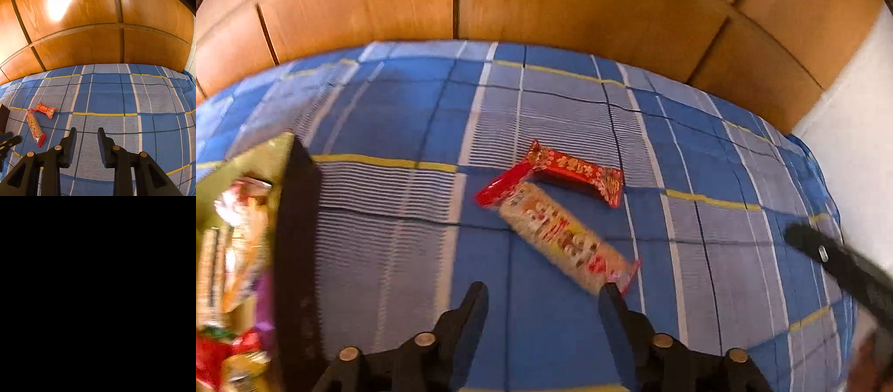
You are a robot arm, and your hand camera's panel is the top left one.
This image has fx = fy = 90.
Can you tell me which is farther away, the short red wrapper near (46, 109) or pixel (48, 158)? That would be the short red wrapper near (46, 109).
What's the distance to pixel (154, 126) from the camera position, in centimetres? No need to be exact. Roughly 19 cm.
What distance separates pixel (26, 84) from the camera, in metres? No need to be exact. Somewhere near 0.35 m.
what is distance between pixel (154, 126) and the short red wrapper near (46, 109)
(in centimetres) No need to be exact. It comes to 30 cm.
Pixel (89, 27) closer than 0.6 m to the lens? yes
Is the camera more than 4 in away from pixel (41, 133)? yes
